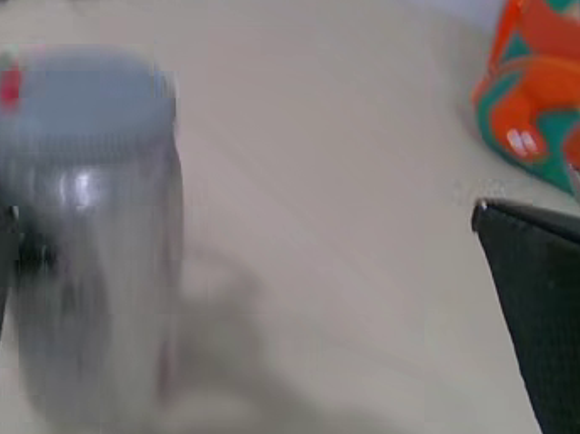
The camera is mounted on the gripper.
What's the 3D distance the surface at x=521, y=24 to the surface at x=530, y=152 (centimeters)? 10.5 cm
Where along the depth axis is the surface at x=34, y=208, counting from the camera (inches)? 7.2 in
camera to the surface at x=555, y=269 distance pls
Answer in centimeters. 8.8 cm
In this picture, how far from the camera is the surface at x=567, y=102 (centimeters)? 50.9 cm
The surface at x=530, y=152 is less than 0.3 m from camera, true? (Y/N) N
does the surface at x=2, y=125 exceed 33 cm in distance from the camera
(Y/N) N
